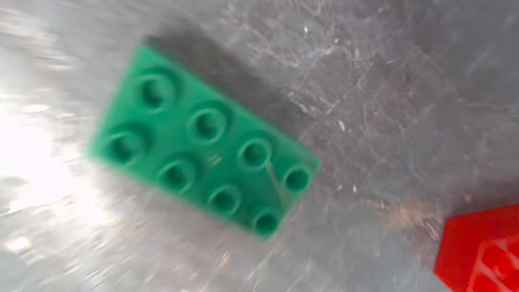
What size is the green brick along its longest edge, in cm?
6.2
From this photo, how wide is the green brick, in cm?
3.0
